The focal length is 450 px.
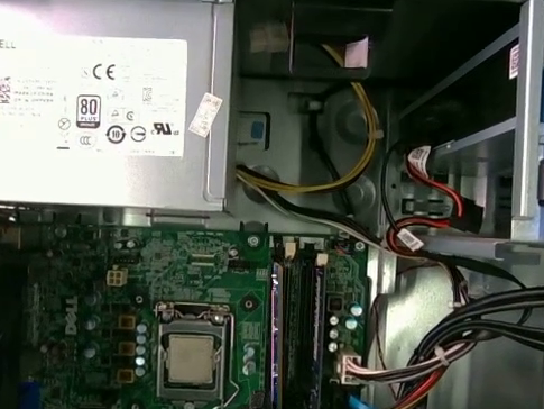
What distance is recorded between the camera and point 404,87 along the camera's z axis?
12.33 inches

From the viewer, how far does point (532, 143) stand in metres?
0.162

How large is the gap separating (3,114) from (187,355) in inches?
7.57

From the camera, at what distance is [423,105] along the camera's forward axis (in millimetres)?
281

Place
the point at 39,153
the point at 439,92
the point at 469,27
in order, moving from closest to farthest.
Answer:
the point at 39,153, the point at 469,27, the point at 439,92

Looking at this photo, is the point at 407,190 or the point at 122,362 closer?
the point at 122,362

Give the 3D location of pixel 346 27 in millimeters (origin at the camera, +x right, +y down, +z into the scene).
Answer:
(27, -65, 169)

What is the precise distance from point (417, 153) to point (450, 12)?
8.8 centimetres

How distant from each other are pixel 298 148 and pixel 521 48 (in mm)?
168

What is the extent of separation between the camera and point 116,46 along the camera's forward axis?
16.3 centimetres

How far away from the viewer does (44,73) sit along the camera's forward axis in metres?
0.161

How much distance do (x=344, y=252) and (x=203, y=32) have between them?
18.6cm

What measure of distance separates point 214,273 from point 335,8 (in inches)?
7.44

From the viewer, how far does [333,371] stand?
29.3 cm

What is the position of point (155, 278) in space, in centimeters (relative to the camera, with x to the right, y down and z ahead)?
(-8.0, 5.0, 29.8)

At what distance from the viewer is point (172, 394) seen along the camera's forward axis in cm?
28.9

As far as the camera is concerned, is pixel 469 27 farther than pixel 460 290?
No

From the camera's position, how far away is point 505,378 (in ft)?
1.074

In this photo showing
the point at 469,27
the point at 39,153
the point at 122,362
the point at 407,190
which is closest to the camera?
the point at 39,153

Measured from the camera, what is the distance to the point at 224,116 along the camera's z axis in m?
0.164

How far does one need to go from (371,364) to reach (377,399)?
0.024 meters

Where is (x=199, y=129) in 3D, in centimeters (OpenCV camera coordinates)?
(-2.7, -2.7, 16.3)

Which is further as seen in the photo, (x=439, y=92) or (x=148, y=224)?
(x=148, y=224)
